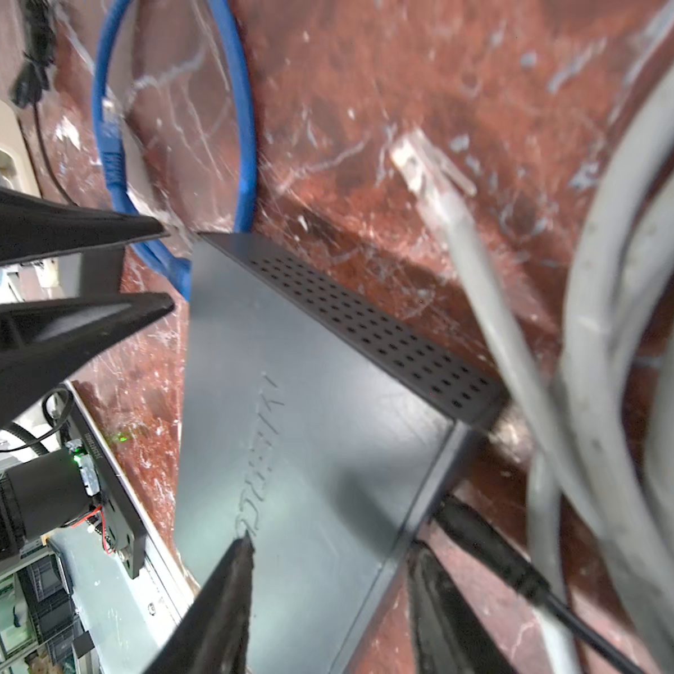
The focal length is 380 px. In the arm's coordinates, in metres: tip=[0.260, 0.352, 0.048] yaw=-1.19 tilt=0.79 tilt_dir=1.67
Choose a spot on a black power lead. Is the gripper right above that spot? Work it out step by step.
Black power lead: at (467, 527)
Going straight down, the gripper lands at: (348, 532)
Offset right in the image ≈ 0.027 m
Offset up in the image ≈ 0.012 m
Image right, in the arm's axes = (cos(yaw), sin(yaw)) = (cos(-1.19), sin(-1.19)) = (0.372, -0.928)
Image up, in the arm's axes = (-sin(yaw), cos(yaw)) = (0.928, 0.372)
Move = offset right · image right + offset up · image up = 0.027 · (0.372, -0.928) + 0.012 · (0.928, 0.372) = (0.021, -0.021) m
New position = tip + move = (0.260, 0.352) + (0.021, -0.021) = (0.281, 0.331) m
Distance to move = √(0.021² + (-0.021)²) = 0.030 m
Lined up (within 0.02 m)? 0.030 ≥ 0.02, so no
